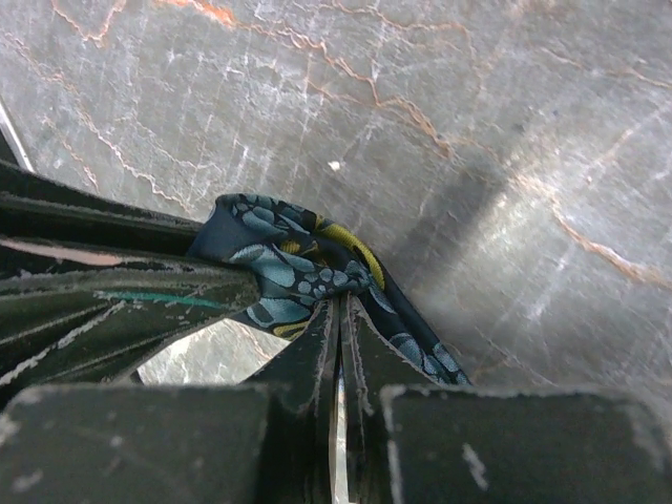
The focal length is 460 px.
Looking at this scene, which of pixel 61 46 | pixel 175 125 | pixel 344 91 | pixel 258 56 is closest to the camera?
pixel 344 91

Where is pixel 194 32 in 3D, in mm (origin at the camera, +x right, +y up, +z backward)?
(-62, 97, -200)

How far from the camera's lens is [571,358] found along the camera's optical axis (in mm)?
120

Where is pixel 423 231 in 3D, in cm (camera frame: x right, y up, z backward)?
(2.8, 0.6, -14.2)

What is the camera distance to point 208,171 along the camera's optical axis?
199 mm

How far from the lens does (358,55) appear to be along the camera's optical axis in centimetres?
15.3

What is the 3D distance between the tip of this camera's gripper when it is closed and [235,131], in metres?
0.088

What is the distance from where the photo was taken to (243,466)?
0.031 metres

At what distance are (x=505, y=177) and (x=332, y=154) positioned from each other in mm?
61

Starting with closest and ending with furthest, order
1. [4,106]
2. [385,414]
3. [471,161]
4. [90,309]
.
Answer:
[385,414]
[90,309]
[471,161]
[4,106]

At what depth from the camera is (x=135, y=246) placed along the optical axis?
115mm

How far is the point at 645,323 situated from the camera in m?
0.110

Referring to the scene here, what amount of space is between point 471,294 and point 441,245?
18mm

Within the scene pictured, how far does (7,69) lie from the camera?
312 mm

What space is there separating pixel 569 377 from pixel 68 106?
29.0 cm

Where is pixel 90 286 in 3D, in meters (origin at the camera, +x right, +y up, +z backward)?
(-0.054, -0.007, -0.100)

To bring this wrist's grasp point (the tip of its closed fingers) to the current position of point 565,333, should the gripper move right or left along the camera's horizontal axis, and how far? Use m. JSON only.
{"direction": "right", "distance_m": 0.060}

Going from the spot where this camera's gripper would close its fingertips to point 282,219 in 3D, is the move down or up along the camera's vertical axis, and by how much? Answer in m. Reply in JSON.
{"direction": "up", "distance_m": 0.027}

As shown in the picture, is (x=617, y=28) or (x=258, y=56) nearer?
(x=617, y=28)

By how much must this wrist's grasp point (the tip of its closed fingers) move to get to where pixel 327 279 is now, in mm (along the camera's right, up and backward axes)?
(-4, 9, 16)

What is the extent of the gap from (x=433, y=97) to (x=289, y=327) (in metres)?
0.084

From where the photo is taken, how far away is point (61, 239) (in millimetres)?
106

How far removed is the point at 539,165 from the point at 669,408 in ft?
0.225

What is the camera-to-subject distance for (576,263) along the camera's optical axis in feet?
0.386

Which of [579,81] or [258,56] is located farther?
[258,56]

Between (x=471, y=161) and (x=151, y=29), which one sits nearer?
(x=471, y=161)

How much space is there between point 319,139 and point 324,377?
4.04 inches
